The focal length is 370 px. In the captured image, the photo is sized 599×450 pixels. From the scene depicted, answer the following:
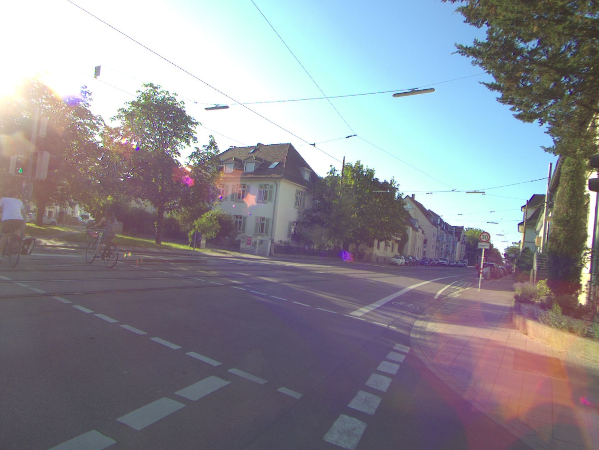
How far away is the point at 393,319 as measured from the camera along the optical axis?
877cm

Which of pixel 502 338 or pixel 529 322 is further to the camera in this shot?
pixel 529 322

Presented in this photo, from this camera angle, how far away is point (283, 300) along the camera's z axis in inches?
364

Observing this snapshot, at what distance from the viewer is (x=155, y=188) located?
97.5 feet

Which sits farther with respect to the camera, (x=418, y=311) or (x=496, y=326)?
(x=418, y=311)

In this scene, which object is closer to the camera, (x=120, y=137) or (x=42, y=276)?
(x=42, y=276)

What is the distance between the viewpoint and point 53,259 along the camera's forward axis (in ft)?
37.3

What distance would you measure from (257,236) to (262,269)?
20694 mm

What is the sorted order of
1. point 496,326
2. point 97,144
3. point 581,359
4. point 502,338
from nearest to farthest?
point 581,359 < point 502,338 < point 496,326 < point 97,144

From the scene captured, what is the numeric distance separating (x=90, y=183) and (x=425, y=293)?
2167 centimetres

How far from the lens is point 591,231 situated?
13.0 m

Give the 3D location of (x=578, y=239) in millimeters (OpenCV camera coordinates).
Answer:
(8739, 456, 12068)

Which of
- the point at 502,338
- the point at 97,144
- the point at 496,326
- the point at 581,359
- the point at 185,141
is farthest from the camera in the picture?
the point at 185,141

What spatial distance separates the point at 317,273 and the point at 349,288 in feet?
18.1

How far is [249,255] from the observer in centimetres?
3222

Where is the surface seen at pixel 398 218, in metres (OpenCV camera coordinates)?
(12.24, -0.81, 46.69)

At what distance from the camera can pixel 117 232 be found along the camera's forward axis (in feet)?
36.0

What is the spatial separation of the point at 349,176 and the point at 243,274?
35.8m

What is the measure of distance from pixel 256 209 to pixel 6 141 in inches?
948

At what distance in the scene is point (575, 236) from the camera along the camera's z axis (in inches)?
475

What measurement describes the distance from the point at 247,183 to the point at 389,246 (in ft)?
78.3

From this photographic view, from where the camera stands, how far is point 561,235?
12370 millimetres

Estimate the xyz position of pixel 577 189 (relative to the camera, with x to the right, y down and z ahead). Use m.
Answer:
(8.82, -1.06, 12.28)
